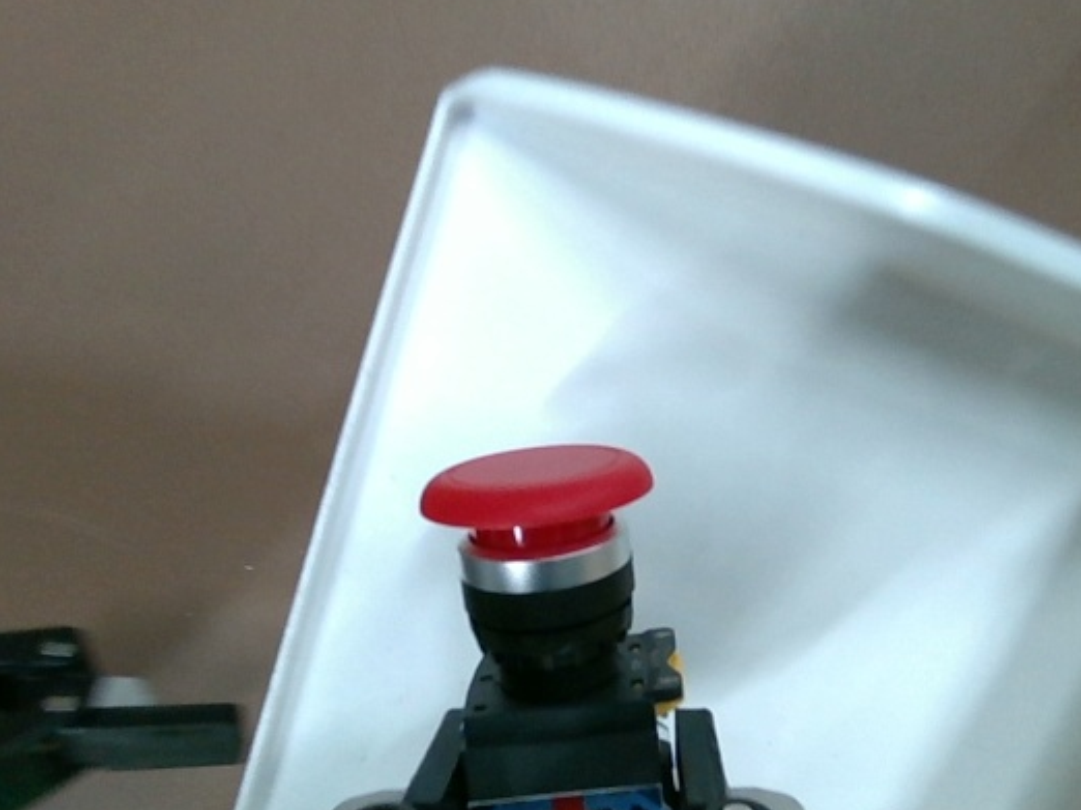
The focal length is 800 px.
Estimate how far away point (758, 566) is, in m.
0.193
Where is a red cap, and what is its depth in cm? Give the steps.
Position in the image: (539, 502)
Edge pixels: (424, 516), (650, 488)
Size in pixels = sqrt((650 - 424)**2 + (516 - 488)**2) = 228 px
True size ~ 3.9 cm
Distance from the camera = focal length * true size / size in pixels = 800 * 3.9 / 228 = 13.7 cm
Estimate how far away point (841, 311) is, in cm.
16.9
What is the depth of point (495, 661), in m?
0.141
